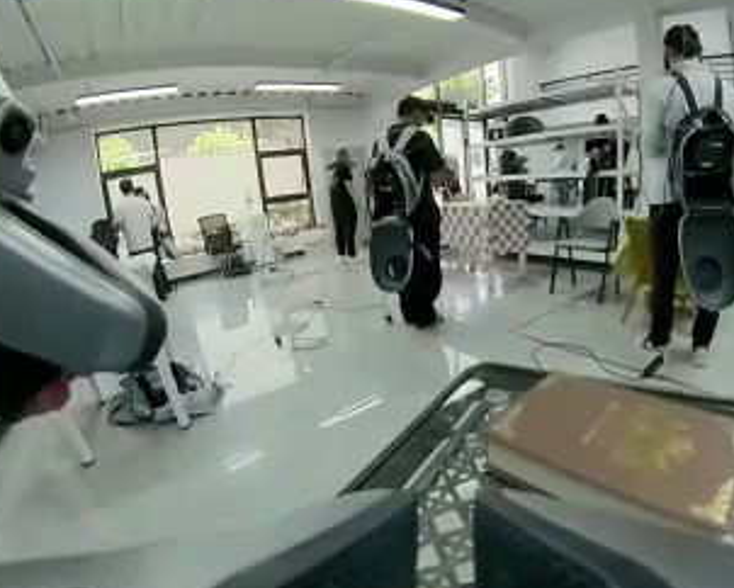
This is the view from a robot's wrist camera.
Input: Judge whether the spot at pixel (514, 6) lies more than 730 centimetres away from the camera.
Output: Nope
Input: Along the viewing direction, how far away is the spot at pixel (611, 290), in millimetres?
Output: 2575 millimetres
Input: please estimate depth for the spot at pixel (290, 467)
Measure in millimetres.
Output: 1332 millimetres
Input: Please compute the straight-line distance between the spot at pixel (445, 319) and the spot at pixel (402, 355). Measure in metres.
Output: 0.586 metres
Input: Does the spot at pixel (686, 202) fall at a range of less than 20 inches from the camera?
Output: Nope
